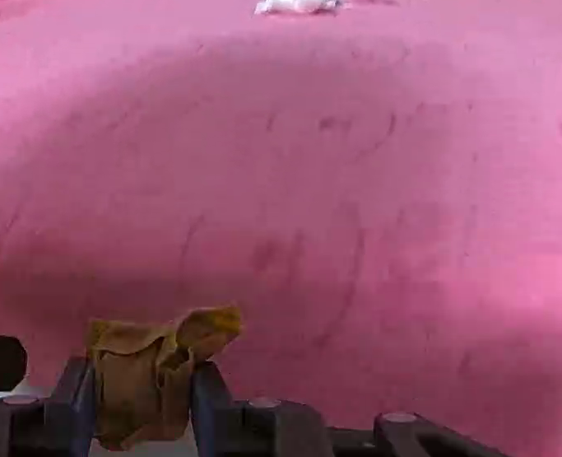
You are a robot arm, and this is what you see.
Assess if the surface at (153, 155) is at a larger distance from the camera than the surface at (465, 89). no
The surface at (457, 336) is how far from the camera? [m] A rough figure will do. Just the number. 0.18
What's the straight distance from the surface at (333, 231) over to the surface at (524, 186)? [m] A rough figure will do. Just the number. 0.08
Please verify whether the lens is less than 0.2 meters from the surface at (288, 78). no
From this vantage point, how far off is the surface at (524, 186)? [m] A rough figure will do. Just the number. 0.22
